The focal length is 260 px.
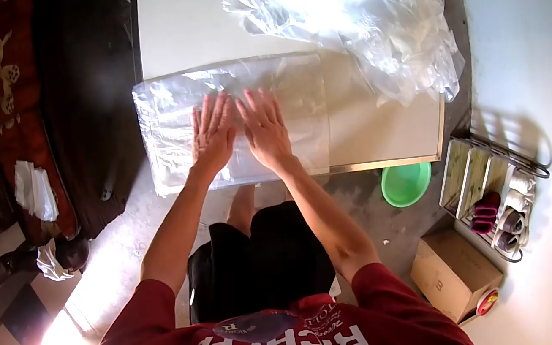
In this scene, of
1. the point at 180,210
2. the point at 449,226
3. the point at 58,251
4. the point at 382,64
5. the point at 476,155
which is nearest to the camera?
the point at 180,210

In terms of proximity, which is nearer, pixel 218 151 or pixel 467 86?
pixel 218 151

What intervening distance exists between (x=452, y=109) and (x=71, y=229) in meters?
2.015

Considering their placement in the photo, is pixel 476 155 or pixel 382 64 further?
pixel 476 155

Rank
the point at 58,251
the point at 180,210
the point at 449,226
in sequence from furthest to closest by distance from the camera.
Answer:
1. the point at 449,226
2. the point at 58,251
3. the point at 180,210

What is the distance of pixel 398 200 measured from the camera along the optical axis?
1.226 meters

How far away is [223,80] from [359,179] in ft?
3.056

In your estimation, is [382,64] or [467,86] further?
[467,86]

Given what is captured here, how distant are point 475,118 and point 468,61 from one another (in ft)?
1.122

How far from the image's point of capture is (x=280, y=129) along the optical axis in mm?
544

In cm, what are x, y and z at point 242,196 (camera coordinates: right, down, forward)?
(-13.3, 9.5, 101.6)

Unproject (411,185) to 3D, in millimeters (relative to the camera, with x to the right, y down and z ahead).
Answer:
(739, 62, 1268)

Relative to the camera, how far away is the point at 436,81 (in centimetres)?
55.2

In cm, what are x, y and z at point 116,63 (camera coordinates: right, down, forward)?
(-77.4, -55.0, 102.0)

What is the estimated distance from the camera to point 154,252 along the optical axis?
0.365m

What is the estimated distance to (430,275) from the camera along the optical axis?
4.273 feet

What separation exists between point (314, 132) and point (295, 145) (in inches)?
2.13

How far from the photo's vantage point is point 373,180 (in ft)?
4.263

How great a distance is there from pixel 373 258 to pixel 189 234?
0.305 metres

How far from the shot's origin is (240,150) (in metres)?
0.607

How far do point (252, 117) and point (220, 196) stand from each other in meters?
0.837

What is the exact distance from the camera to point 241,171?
2.032ft

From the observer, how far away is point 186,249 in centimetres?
40.3
